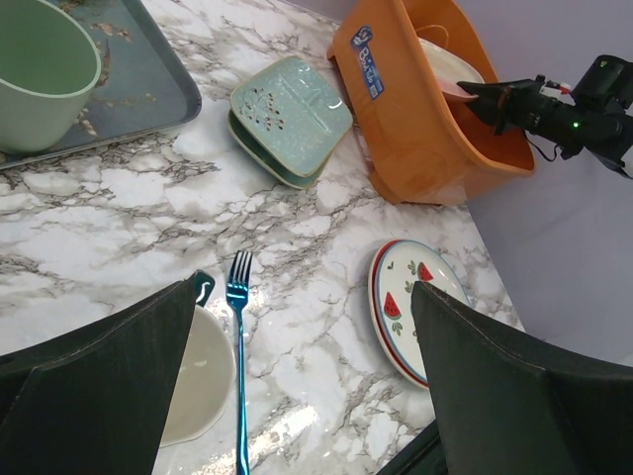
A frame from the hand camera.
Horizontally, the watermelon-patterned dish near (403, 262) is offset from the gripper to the right.
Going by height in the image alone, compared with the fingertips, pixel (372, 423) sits lower.
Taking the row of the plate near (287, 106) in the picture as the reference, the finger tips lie below it.
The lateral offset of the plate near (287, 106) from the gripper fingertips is 4 cm left.
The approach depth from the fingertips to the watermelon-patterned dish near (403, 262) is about 25 cm.
